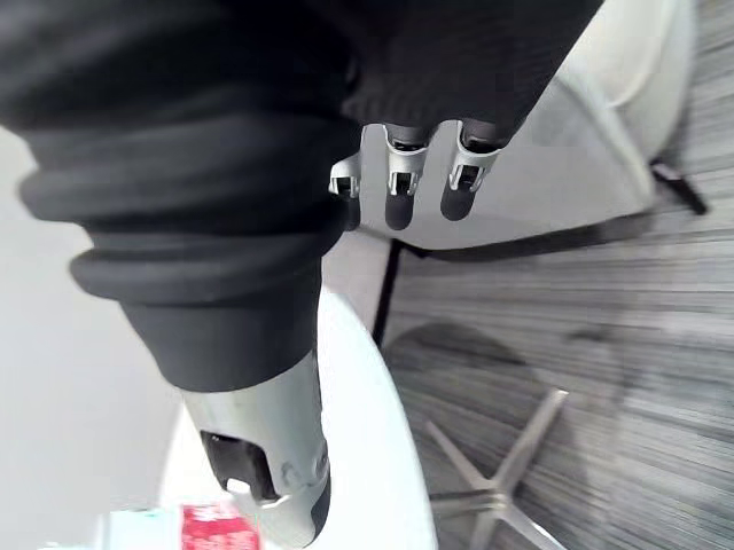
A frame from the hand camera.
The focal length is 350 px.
1. Give me the depth of the point at [531, 139].
About 41.1 centimetres.
2. quick q: the point at [616, 461] under 130 centimetres from the cam?
Yes
3. Is the point at [273, 364] less than 5 centimetres from the camera?
No
4. What's the camera's distance to the point at [318, 256]?
6.3 centimetres or so.
